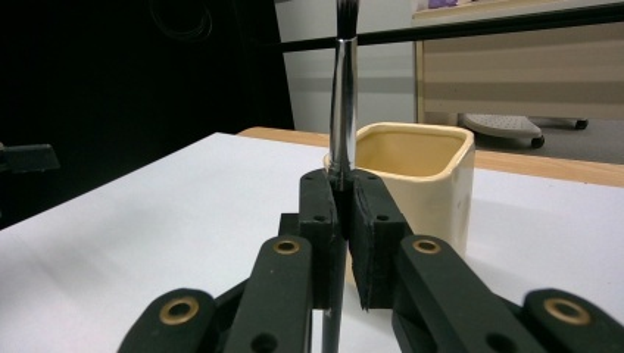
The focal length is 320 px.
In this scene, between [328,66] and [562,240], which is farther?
[328,66]

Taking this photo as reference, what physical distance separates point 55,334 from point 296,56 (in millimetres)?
1641

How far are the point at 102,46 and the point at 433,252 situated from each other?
1.430m

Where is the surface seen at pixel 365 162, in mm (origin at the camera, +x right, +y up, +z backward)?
(43, 11, -251)

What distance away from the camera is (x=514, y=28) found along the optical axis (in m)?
0.876

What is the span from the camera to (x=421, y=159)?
24.2 cm

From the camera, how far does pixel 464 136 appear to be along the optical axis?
0.208 meters

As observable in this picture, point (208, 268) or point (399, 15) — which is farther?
point (399, 15)

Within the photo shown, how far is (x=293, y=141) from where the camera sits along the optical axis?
61.4 centimetres

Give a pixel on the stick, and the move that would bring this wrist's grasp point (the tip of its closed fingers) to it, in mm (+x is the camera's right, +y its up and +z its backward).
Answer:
(342,94), offset (0, 30, 22)

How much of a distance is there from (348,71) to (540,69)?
138.2 centimetres

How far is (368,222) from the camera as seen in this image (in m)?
0.079

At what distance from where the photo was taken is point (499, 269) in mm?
241

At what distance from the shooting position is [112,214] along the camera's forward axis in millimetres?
425

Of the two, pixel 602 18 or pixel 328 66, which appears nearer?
pixel 602 18

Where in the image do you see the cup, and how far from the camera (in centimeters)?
[420, 158], 24.1 centimeters

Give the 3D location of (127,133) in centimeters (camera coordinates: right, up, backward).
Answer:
(-72.7, 17.0, -125.6)

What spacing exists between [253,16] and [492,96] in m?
1.097

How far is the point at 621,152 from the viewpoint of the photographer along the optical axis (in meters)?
1.464
